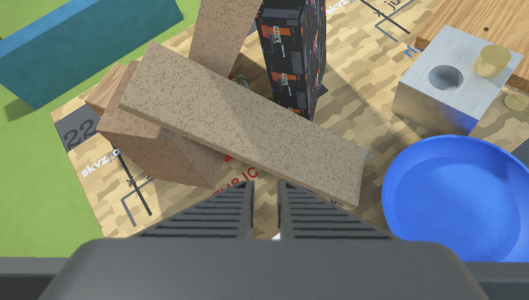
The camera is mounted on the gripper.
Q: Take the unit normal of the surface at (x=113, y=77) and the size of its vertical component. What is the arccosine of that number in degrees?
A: 0
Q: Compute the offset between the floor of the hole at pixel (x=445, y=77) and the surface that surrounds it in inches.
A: 0.6
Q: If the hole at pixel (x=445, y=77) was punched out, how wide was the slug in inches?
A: 1.1
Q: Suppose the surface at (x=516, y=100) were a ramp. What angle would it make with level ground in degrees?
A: 0
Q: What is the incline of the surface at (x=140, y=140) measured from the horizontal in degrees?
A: 90
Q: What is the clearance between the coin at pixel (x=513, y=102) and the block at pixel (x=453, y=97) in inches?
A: 0.3
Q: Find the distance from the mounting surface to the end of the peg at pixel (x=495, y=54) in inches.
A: 0.6
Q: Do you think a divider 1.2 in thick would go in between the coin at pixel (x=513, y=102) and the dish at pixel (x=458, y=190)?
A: Yes
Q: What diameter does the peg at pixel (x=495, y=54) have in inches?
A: 0.9
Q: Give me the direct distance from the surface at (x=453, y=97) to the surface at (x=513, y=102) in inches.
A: 3.5
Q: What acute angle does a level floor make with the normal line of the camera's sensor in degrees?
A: 61
